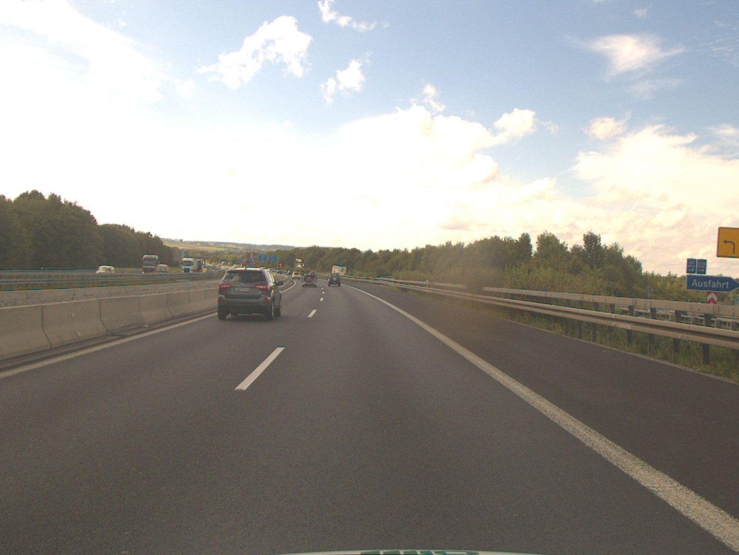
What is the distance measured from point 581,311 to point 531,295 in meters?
7.48

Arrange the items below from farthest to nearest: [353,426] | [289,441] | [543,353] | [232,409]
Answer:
[543,353], [232,409], [353,426], [289,441]

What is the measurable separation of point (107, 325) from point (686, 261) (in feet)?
126

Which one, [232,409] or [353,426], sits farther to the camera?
[232,409]

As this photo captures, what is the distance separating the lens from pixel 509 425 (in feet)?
25.6

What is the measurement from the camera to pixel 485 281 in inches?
1494

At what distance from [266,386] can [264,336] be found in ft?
27.4

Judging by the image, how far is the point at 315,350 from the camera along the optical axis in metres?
15.6

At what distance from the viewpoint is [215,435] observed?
7.14 meters

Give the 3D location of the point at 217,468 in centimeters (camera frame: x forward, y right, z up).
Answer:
(602, -122, -146)

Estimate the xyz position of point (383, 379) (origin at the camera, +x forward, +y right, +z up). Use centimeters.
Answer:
(1136, 22, -147)

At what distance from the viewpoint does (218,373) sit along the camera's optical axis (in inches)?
469

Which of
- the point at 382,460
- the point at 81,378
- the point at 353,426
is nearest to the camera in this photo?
the point at 382,460

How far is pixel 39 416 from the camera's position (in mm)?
8058

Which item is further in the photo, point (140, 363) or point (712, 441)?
point (140, 363)

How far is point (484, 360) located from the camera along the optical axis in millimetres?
14017

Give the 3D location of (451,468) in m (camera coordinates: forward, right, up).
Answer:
(6.14, 0.67, -1.50)

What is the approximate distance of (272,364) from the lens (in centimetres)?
1307

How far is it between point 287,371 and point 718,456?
23.1ft

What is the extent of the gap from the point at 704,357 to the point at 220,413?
1020 centimetres

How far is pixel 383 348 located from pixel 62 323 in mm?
6869

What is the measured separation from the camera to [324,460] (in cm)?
639

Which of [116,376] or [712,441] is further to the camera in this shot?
[116,376]
